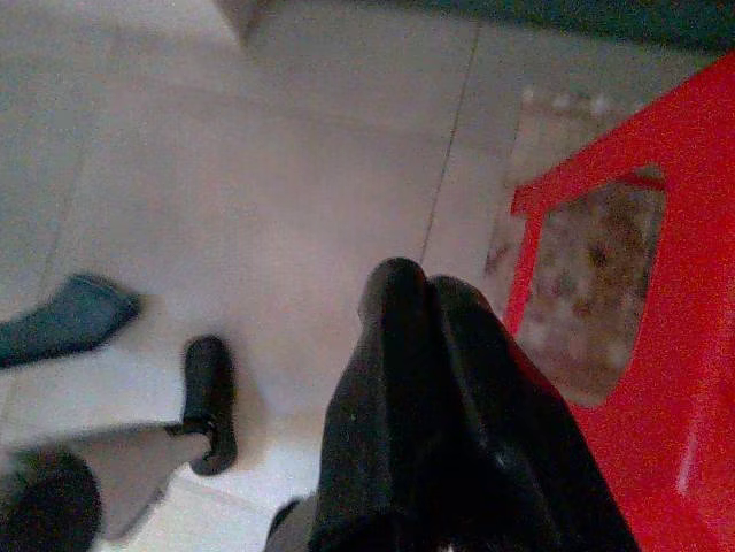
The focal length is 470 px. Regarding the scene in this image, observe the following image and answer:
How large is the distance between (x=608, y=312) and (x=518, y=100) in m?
0.296

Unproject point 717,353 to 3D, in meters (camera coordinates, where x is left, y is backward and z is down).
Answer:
(-0.156, -0.207, 0.036)

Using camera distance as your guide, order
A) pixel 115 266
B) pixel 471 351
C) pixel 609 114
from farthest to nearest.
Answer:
1. pixel 115 266
2. pixel 609 114
3. pixel 471 351

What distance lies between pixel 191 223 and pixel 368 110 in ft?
0.973

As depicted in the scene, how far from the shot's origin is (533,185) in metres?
0.566

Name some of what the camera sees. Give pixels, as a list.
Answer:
- red stool [659,266]

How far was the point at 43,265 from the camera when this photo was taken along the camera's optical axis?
69.4 cm

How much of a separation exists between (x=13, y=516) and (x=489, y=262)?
524mm

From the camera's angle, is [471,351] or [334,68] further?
[334,68]

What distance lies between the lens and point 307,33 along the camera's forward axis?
651 mm

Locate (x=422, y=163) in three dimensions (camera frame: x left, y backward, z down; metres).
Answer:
(-0.072, -0.629, -0.146)

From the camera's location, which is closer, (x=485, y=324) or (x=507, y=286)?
(x=485, y=324)

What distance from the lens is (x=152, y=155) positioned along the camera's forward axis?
0.672 m

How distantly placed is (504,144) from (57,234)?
2.164ft

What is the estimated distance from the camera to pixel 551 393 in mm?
66

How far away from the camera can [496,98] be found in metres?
0.617

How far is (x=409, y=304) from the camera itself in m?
0.077

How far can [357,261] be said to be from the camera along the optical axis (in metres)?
0.634
